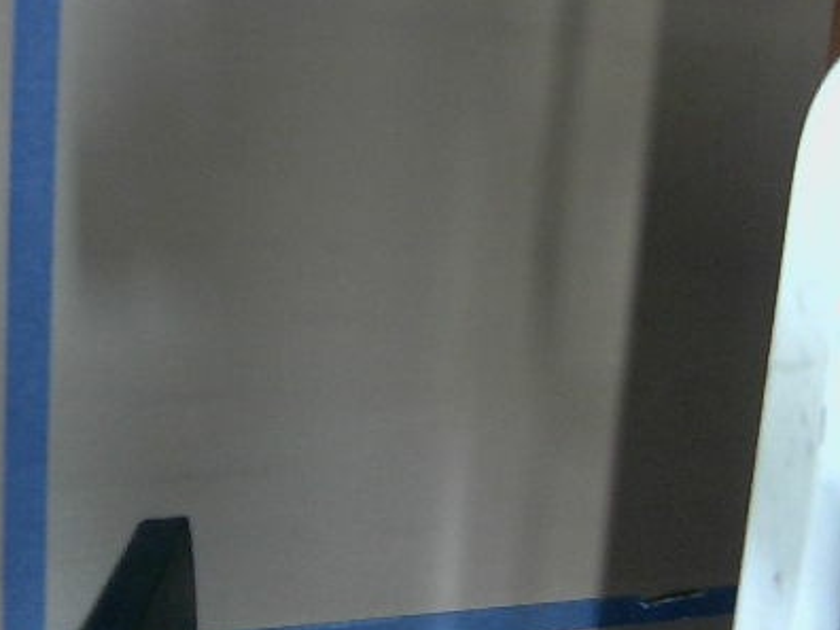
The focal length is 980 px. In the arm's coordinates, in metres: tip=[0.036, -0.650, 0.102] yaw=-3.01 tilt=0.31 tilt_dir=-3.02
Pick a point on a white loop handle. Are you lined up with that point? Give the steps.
White loop handle: pixel (817, 372)
Going straight down, the gripper lands at: (335, 355)
Gap right in the picture ≈ 0.032 m
Gap up in the picture ≈ 0.036 m
Picture right, in the arm's axes = (cos(yaw), sin(yaw)) = (cos(-3.01), sin(-3.01)) = (-0.991, -0.131)
Picture up, in the arm's axes = (-sin(yaw), cos(yaw)) = (0.131, -0.991)
Move = gap right · picture right + gap up · picture up = 0.032 · (-0.991, -0.131) + 0.036 · (0.131, -0.991) = (-0.027, -0.040) m
Goal = tip + move = (0.036, -0.650) + (-0.027, -0.040) = (0.009, -0.690) m
Length of the move = √((-0.027)² + (-0.040)²) = 0.048 m
Lined up (within 0.02 m)? 0.048 ≥ 0.02, so no
